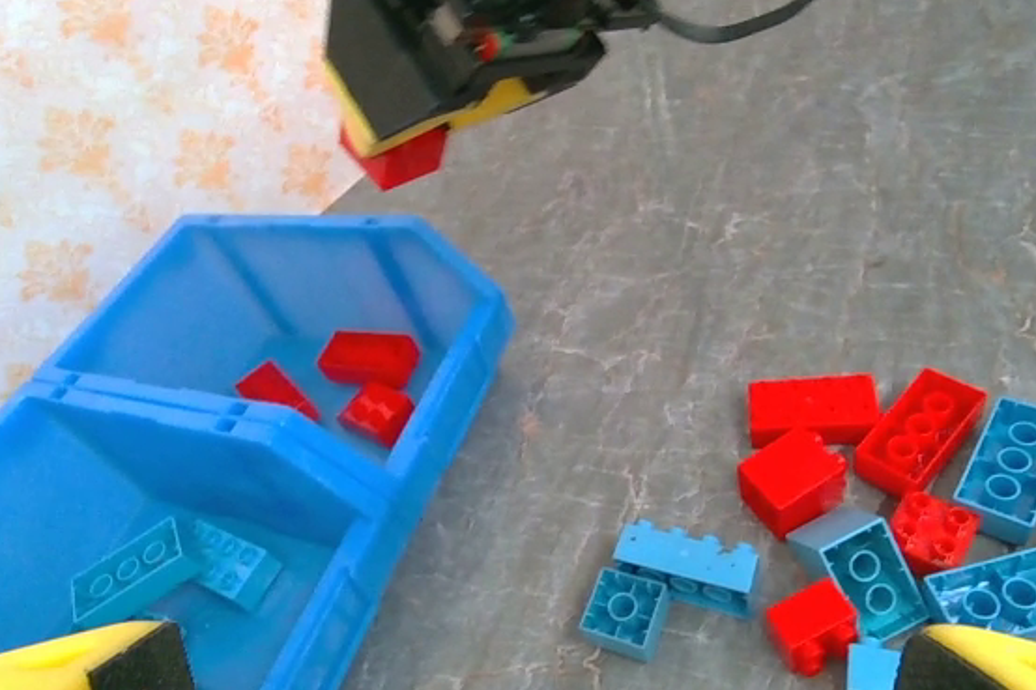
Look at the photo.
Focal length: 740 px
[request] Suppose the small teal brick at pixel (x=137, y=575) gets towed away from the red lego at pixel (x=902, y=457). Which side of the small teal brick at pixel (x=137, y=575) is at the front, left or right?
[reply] Left.
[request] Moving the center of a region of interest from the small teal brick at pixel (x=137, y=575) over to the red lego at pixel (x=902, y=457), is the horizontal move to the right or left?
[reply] Right.
